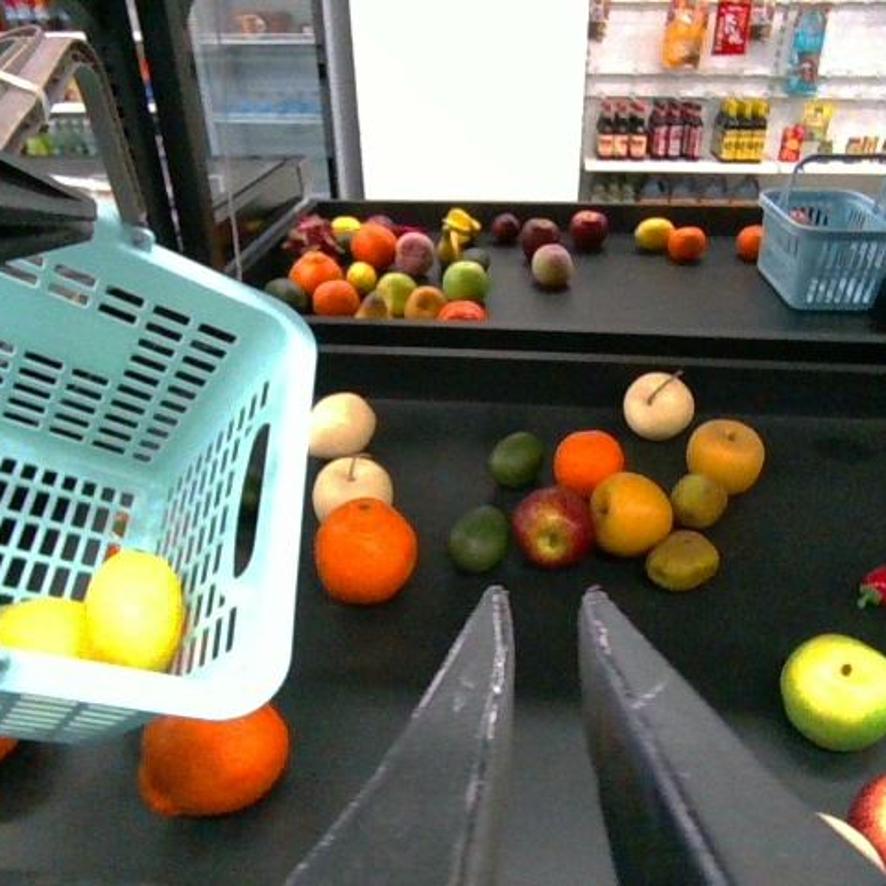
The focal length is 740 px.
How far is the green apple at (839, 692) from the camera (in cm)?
58.7
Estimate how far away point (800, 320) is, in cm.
133.5
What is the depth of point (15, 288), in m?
0.45
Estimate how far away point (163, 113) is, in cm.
91.5
